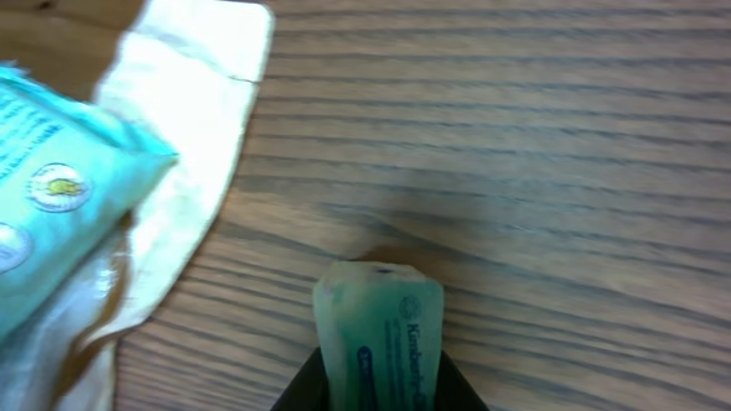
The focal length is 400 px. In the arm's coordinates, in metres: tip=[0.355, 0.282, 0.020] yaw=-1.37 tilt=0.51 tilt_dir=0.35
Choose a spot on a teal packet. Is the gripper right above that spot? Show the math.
Teal packet: pixel (378, 302)
Spot straight below the gripper: (391, 368)
Gap right in the image ≈ -0.001 m
Gap up in the image ≈ 0.019 m
Image right, in the arm's axes = (cos(yaw), sin(yaw)) = (cos(-1.37), sin(-1.37)) = (0.199, -0.980)
Image up, in the arm's axes = (-sin(yaw), cos(yaw)) = (0.980, 0.199)
Move = gap right × image right + gap up × image up = -0.001 × (0.199, -0.980) + 0.019 × (0.980, 0.199) = (0.018, 0.005) m
New position = tip + move = (0.355, 0.282) + (0.018, 0.005) = (0.373, 0.287) m
Distance to move = √(0.018² + 0.005²) = 0.019 m
Lined up (within 0.02 m)? 0.019 < 0.02, so yes
